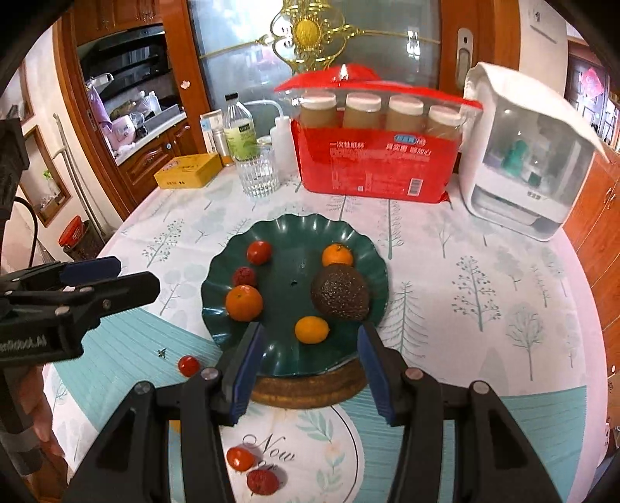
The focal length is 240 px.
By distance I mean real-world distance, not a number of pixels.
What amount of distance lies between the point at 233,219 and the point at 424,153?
355 mm

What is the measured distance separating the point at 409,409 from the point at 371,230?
0.331 m

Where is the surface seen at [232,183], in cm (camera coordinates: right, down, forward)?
(-18.1, -19.0, 50.2)

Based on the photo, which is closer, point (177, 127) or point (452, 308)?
point (452, 308)

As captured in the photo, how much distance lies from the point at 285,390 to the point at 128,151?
4.804ft

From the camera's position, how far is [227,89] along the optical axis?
19.01 inches

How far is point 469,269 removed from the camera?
0.305 meters

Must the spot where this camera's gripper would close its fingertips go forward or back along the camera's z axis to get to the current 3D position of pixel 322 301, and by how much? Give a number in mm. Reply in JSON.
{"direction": "forward", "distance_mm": 121}

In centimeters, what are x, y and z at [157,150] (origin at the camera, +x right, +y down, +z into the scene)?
(-99.1, -74.9, 116.3)

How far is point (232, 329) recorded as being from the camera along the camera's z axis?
0.884 feet

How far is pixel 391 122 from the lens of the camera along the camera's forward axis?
0.972ft

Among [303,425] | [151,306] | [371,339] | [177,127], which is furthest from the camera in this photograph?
[177,127]

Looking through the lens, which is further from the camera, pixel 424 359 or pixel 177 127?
pixel 177 127

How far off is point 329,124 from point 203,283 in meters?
0.297

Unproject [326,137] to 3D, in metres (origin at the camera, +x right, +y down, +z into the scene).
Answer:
(0.025, -0.201, 0.328)

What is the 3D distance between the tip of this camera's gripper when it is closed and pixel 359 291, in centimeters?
12.6

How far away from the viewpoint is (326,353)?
24.4 cm

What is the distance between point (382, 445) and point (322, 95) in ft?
1.512

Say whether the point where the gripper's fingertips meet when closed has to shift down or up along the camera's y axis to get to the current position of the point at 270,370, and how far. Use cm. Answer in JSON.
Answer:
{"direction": "down", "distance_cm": 7.3}

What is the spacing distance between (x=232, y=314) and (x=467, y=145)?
0.498m

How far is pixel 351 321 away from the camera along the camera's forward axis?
10.07 inches

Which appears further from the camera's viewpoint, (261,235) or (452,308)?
(261,235)

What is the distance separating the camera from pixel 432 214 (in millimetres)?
386

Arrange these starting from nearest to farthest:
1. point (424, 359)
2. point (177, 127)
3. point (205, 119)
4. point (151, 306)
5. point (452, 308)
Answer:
point (424, 359) < point (452, 308) < point (151, 306) < point (205, 119) < point (177, 127)

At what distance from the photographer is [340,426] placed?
20.3 centimetres

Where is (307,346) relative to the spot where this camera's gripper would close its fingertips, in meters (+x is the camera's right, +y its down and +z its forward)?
(-0.005, 0.054, 0.126)

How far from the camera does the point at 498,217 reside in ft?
1.157
